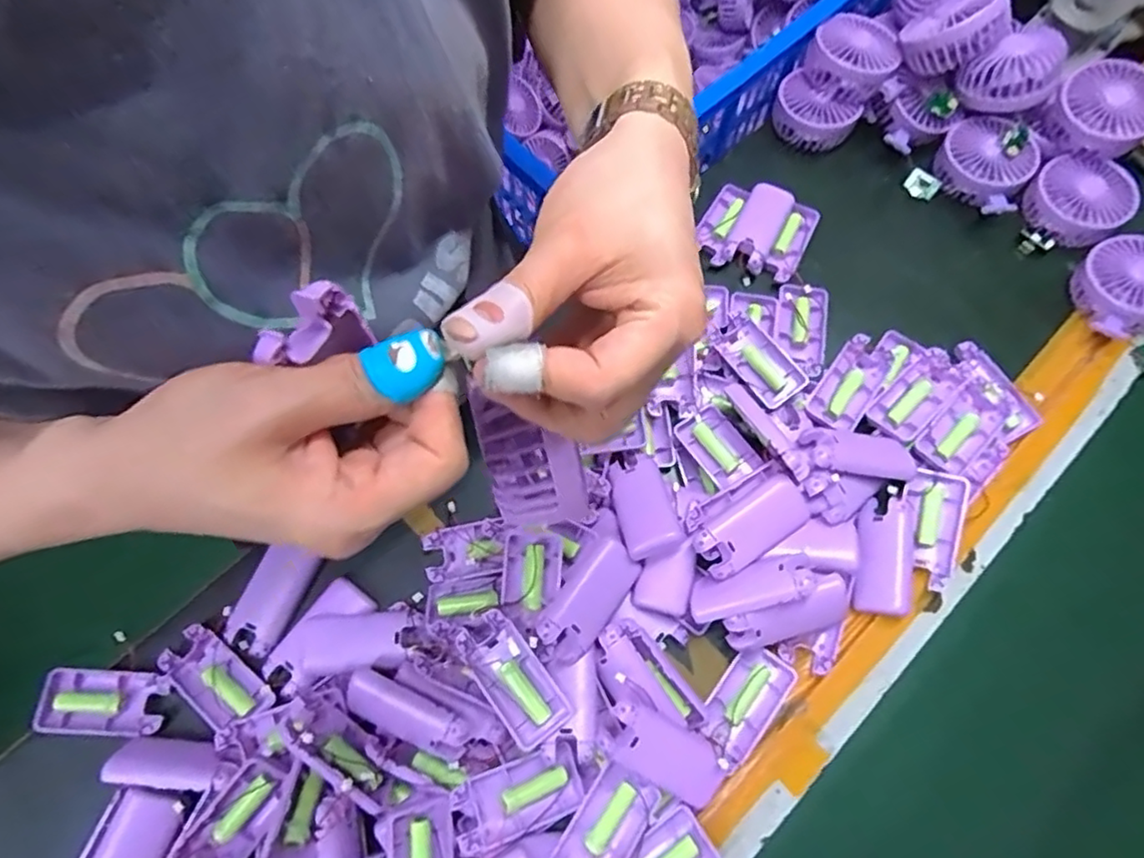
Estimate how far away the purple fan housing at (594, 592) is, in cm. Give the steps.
Edges: (623, 545), (546, 662)
Real size ≈ 10.8 cm
Apparent size = sqrt((623 - 546)^2 + (662 - 545)^2) = 140 px
Focal length ≈ 630 px
Depth = focal length * real size / apparent size = 630 * 10.8 / 140 = 48.6 cm
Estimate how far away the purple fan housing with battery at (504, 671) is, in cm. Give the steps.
Edges: (471, 618), (551, 737)
Real size ≈ 10.7 cm
Apparent size = sqrt((551 - 471)^2 + (737 - 618)^2) = 143 px
Depth = focal length * real size / apparent size = 630 * 10.7 / 143 = 47.1 cm
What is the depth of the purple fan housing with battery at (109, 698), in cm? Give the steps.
Edges: (34, 712), (163, 719)
Real size ≈ 10.1 cm
Apparent size = sqrt((163 - 34)^2 + (719 - 712)^2) = 129 px
Depth = focal length * real size / apparent size = 630 * 10.1 / 129 = 49.3 cm
